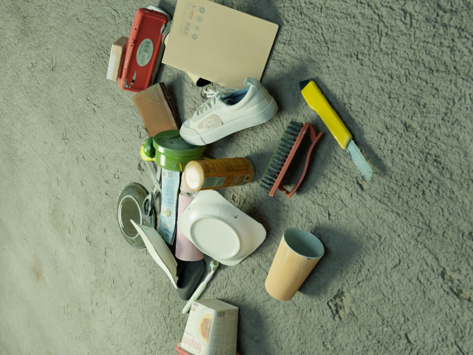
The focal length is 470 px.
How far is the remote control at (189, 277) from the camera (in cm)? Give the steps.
Edge pixels: (195, 261), (185, 300)
Real size parallel to the image plane ≈ 9.6 cm
Size in pixels = sqrt((195 - 185)^2 + (300 - 261)^2) = 40 px
Depth = focal length * real size / size in pixels = 470 * 9.6 / 40 = 112.8 cm
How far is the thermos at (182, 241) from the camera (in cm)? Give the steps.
Edge pixels: (184, 172), (183, 261)
Real size parallel to the image plane ≈ 19.5 cm
Size in pixels = sqrt((184 - 183)^2 + (261 - 172)^2) = 89 px
Depth = focal length * real size / size in pixels = 470 * 19.5 / 89 = 103.0 cm
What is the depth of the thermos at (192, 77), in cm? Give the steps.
Edge pixels: (167, 25), (204, 86)
Real size parallel to the image plane ≈ 15.1 cm
Size in pixels = sqrt((204 - 167)^2 + (86 - 25)^2) = 71 px
Depth = focal length * real size / size in pixels = 470 * 15.1 / 71 = 100.0 cm
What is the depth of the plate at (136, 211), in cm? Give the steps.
Edge pixels: (136, 182), (136, 248)
Real size parallel to the image plane ≈ 17.6 cm
Size in pixels = 248 - 182 = 66 px
Depth = focal length * real size / size in pixels = 470 * 17.6 / 66 = 125.3 cm
